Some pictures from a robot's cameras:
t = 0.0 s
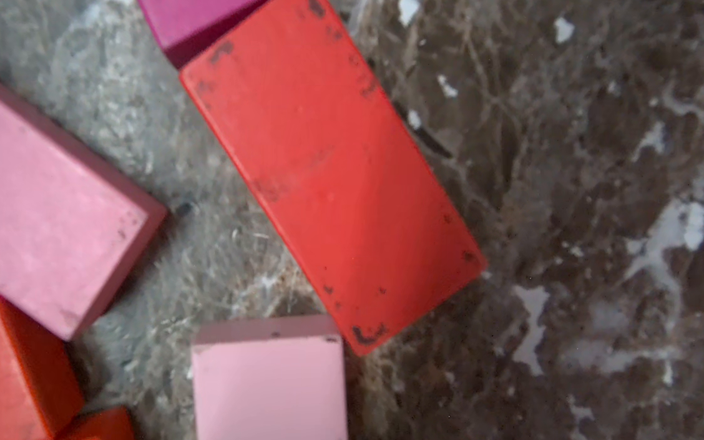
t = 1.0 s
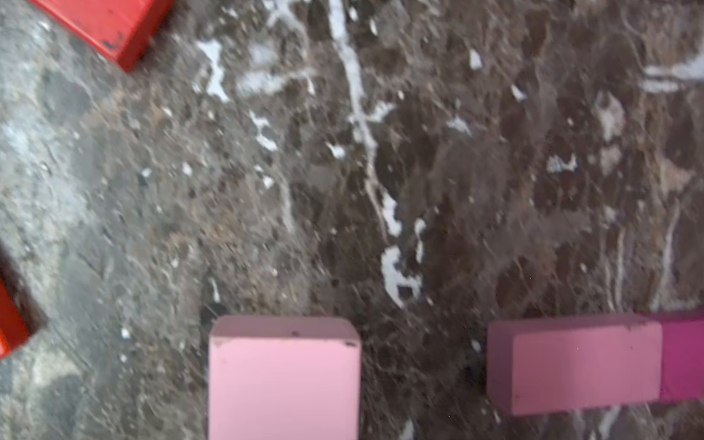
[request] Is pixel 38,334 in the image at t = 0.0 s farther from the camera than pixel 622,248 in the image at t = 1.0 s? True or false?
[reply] false
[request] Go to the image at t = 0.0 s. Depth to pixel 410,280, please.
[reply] approximately 0.083 metres
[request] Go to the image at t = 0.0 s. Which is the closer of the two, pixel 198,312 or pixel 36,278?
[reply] pixel 36,278
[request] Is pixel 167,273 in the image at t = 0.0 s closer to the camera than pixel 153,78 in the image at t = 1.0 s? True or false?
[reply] true
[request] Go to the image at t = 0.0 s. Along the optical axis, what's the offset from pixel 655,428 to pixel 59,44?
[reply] approximately -0.031 metres
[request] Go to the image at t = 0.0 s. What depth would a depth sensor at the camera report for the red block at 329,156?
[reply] approximately 0.079 metres
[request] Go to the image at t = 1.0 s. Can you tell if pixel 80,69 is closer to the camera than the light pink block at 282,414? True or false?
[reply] false
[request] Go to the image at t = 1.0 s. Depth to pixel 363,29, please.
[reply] approximately 0.153 metres
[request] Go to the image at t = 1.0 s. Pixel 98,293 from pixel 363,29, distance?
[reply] approximately 0.126 metres
